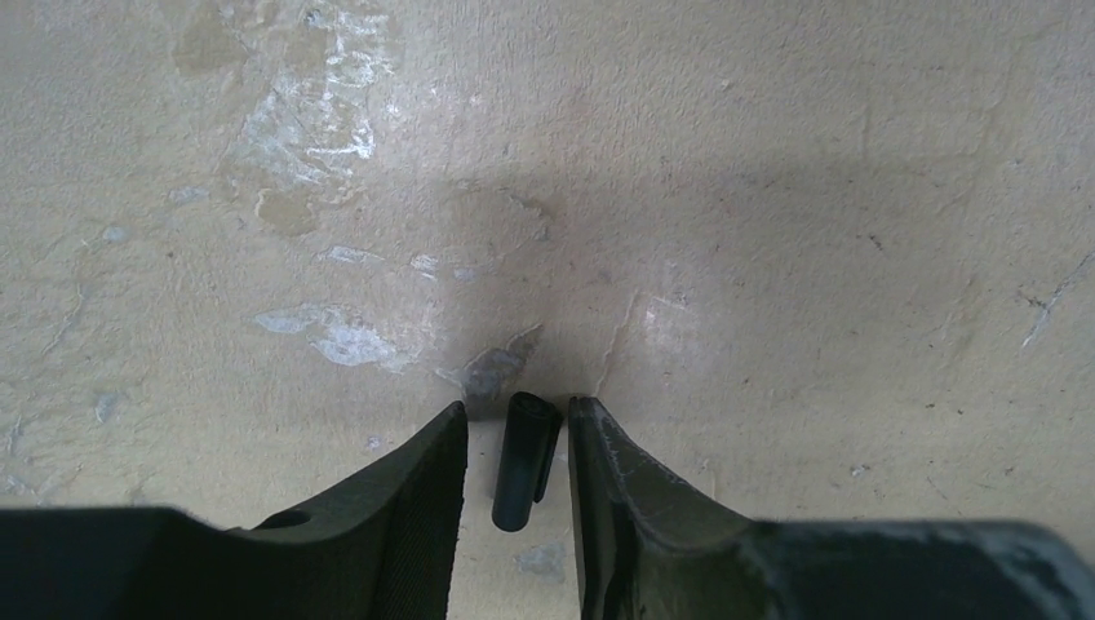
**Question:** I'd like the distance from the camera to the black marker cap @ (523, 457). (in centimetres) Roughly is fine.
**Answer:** 15 cm

